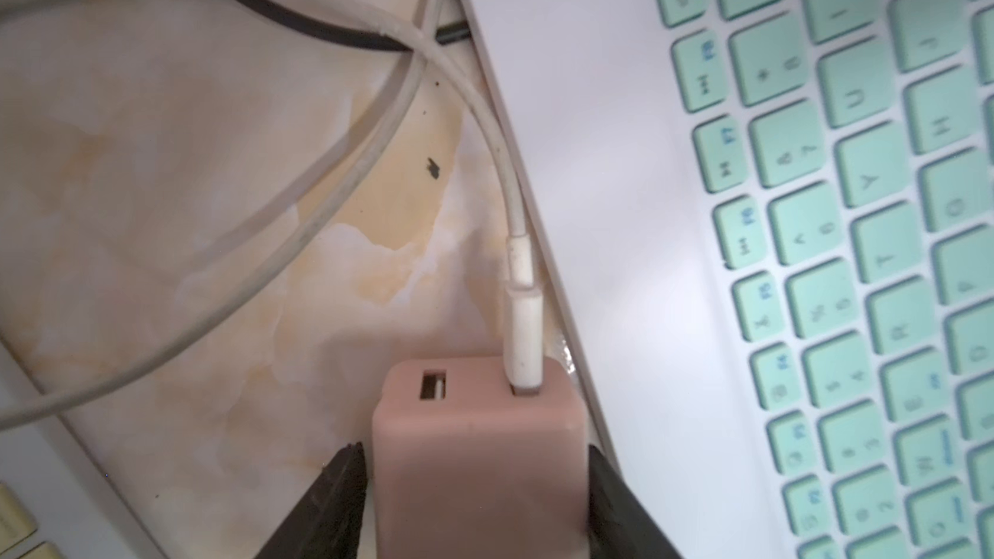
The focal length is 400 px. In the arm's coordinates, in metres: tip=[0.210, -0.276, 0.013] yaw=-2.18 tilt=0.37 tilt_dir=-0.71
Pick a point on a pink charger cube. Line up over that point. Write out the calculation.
Pink charger cube: pixel (479, 491)
Spot straight below the gripper: (462, 471)
Error right in the picture ≈ 0.003 m
Error up in the picture ≈ 0.012 m (measured parallel to the ground, though from here the point appears below the landing spot)
Picture right, in the arm's axes = (cos(yaw), sin(yaw)) = (cos(-2.18), sin(-2.18)) = (-0.572, -0.820)
Picture up, in the arm's axes = (-sin(yaw), cos(yaw)) = (0.820, -0.572)
Move = error right × picture right + error up × picture up = 0.003 × (-0.572, -0.820) + 0.012 × (0.820, -0.572) = (0.008, -0.009) m
Target = tip + move = (0.210, -0.276) + (0.008, -0.009) = (0.218, -0.285) m
Distance to move = √(0.008² + (-0.009)²) = 0.012 m
Lined up to begin with (within 0.02 m)? 0.012 < 0.02, so yes
